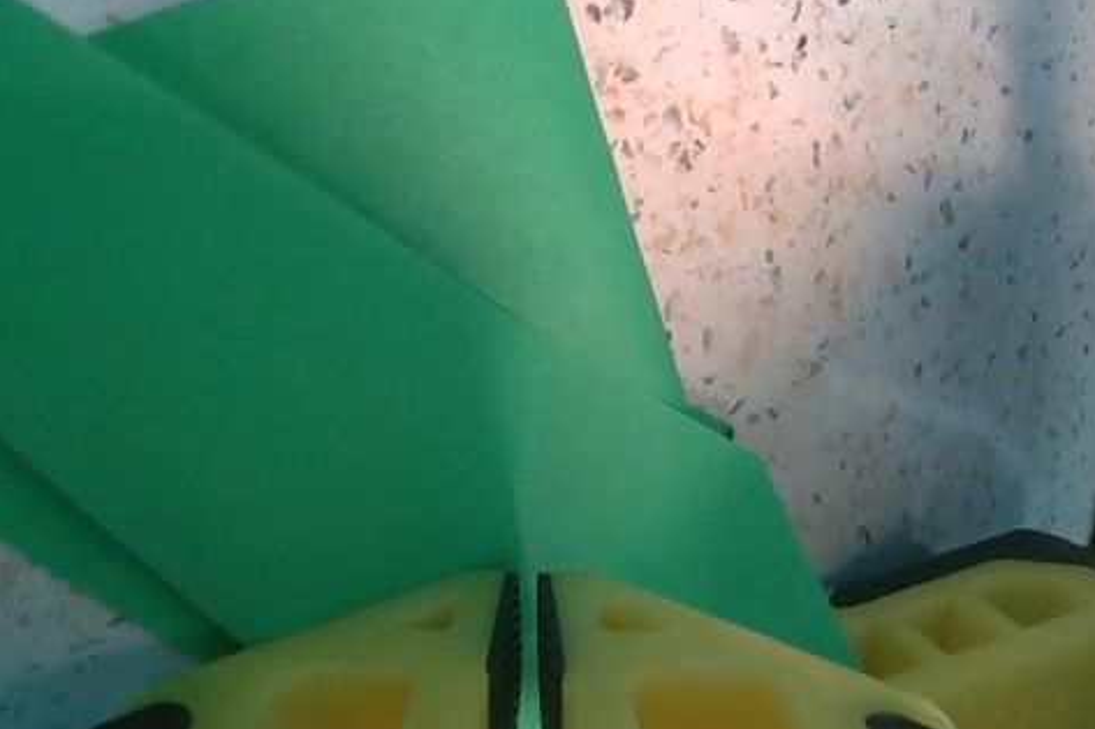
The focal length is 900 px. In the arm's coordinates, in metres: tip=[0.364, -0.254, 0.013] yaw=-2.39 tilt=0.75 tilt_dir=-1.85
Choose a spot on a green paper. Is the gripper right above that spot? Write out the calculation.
Green paper: at (237, 308)
Going straight down, the gripper lands at: (523, 612)
Error right in the image ≈ -0.029 m
Error up in the image ≈ 0.035 m
Image right, in the arm's axes = (cos(yaw), sin(yaw)) = (cos(-2.39), sin(-2.39)) = (-0.731, -0.683)
Image up, in the arm's axes = (-sin(yaw), cos(yaw)) = (0.683, -0.731)
Move = error right · image right + error up · image up = -0.029 · (-0.731, -0.683) + 0.035 · (0.683, -0.731) = (0.045, -0.006) m
New position = tip + move = (0.364, -0.254) + (0.045, -0.006) = (0.409, -0.260) m
Length of the move = √(0.045² + (-0.006)²) = 0.045 m
Lined up (within 0.02 m)? 0.045 ≥ 0.02, so no
